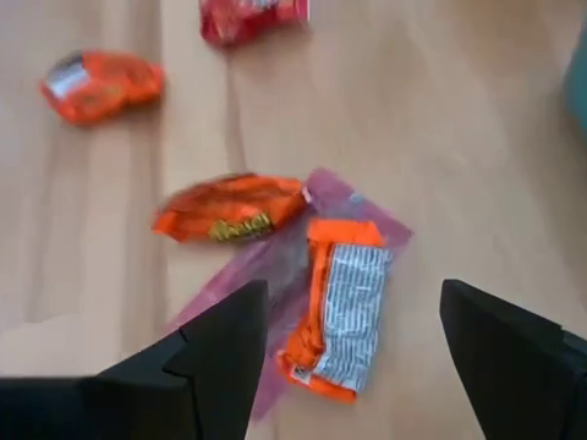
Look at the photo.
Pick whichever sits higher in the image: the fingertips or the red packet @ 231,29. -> the red packet @ 231,29
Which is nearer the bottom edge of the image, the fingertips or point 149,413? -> point 149,413
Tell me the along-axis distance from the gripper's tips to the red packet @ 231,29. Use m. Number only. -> 0.179
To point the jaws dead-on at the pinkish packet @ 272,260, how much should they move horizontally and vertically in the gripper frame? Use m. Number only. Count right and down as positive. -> -0.033, 0.030
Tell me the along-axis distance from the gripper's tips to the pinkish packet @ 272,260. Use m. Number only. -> 0.079
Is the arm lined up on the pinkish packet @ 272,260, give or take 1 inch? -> no
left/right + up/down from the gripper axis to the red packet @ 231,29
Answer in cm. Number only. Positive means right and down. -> -6.5, -8.2
